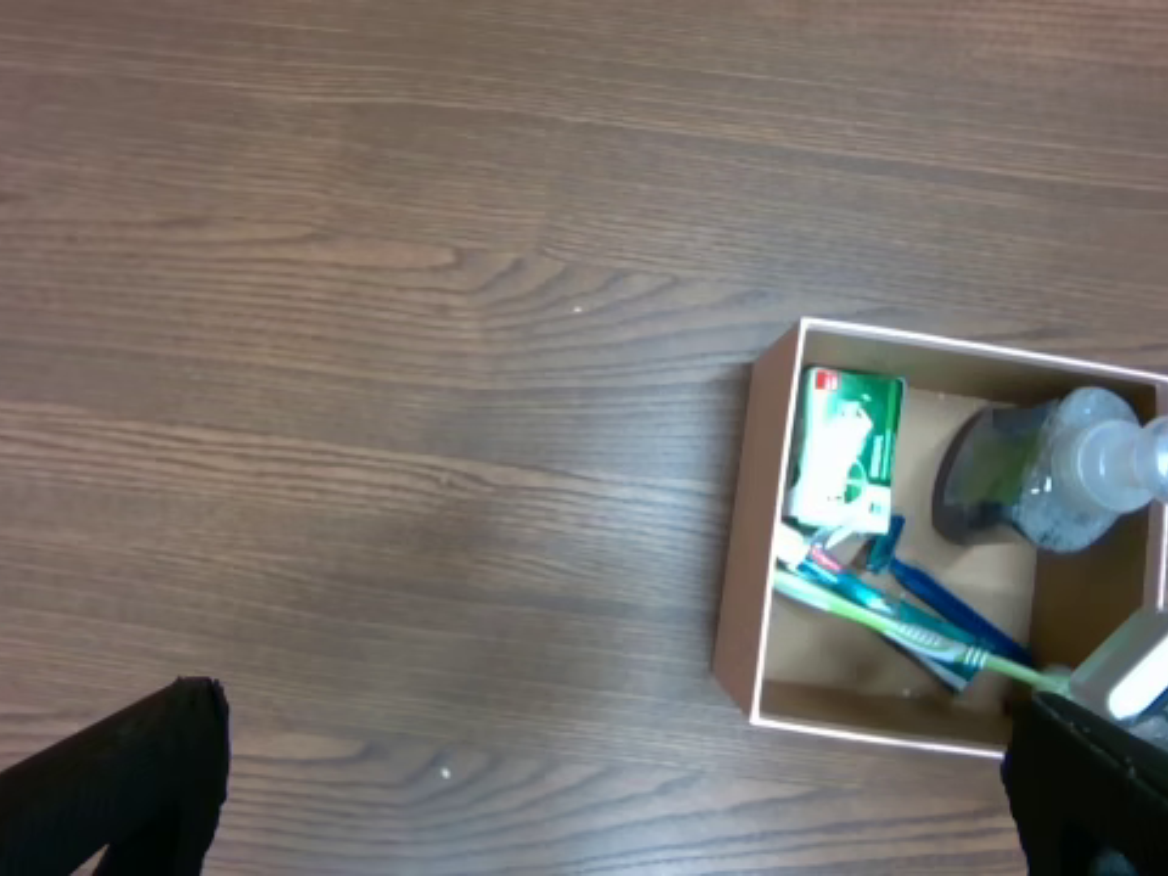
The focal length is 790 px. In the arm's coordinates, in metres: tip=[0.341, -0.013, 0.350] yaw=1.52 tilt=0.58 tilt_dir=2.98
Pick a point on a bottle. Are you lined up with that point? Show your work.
Bottle: at (1057, 465)
Spot straight below the gripper: (575, 572)
Gap right in the image ≈ 0.214 m
Gap up in the image ≈ 0.054 m
Image right, in the arm's axes = (cos(yaw), sin(yaw)) = (cos(1.52), sin(1.52)) = (0.051, 0.999)
Image up, in the arm's axes = (-sin(yaw), cos(yaw)) = (-0.999, 0.051)
Move = gap right × image right + gap up × image up = 0.214 × (0.051, 0.999) + 0.054 × (-0.999, 0.051) = (-0.043, 0.217) m
Goal = tip + move = (0.341, -0.013) + (-0.043, 0.217) = (0.298, 0.204) m
Distance to move = √((-0.043)² + 0.217²) = 0.221 m
Lined up (within 0.02 m)? 0.221 ≥ 0.02, so no
